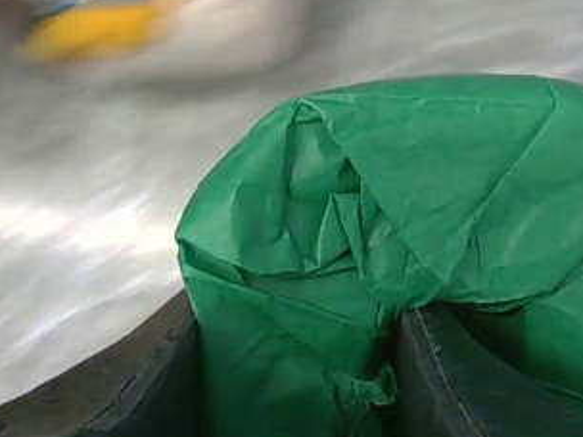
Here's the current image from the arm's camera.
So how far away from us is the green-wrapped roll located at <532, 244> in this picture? 13.6 cm
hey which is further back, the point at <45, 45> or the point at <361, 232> the point at <45, 45>
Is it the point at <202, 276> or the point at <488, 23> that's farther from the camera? the point at <488, 23>
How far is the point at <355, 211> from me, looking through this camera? 13.8 cm
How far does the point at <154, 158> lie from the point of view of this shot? 39.9 cm
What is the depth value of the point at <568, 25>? 37.7 cm
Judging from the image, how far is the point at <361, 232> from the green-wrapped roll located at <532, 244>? 3.1 cm
